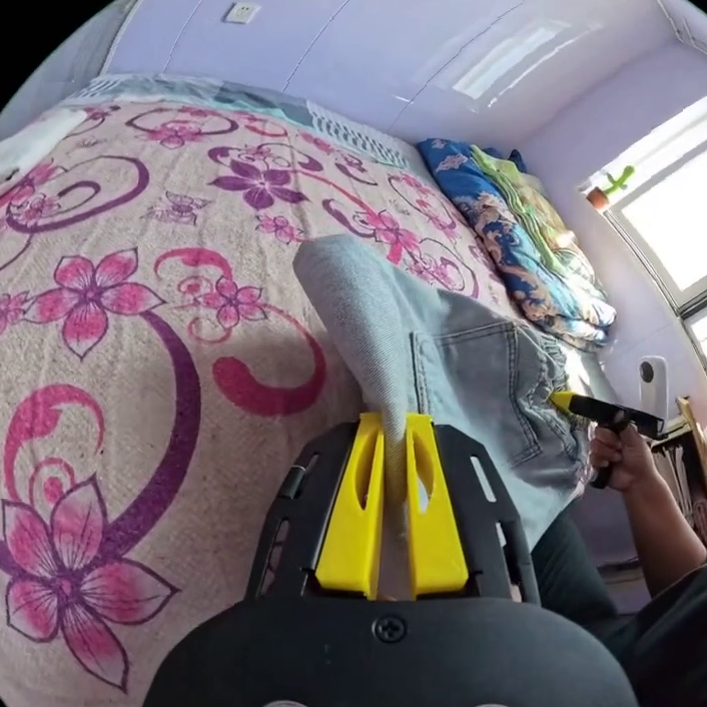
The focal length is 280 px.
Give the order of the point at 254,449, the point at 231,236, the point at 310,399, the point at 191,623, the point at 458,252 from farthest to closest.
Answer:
the point at 458,252 → the point at 231,236 → the point at 310,399 → the point at 254,449 → the point at 191,623

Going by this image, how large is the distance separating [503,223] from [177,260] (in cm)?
91.0

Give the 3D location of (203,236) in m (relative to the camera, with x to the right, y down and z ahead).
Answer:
(-0.174, -0.138, 0.295)

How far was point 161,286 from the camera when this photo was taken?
238 mm

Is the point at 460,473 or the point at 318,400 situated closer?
the point at 460,473

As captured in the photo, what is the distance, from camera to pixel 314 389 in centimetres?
25.1

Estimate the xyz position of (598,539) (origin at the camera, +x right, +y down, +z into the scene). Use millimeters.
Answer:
(1173, 854, 800)

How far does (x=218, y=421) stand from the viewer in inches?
7.63

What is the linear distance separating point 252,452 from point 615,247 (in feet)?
5.165

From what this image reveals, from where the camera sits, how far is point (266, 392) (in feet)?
0.749

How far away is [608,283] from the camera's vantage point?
3.086 feet

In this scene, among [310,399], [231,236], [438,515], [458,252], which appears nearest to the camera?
[438,515]

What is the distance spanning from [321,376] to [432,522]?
0.207 meters

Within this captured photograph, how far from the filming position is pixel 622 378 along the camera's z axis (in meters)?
0.868

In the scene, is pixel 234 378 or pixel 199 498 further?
pixel 234 378

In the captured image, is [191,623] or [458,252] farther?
[458,252]

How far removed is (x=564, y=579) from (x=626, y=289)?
1.273 m

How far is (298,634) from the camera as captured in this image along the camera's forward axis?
37mm

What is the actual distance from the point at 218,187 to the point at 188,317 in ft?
0.813

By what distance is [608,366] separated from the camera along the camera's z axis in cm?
92.6

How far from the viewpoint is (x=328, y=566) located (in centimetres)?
5.7

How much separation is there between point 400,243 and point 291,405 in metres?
0.402

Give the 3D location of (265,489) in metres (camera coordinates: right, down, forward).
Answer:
(-0.065, 0.092, 0.179)
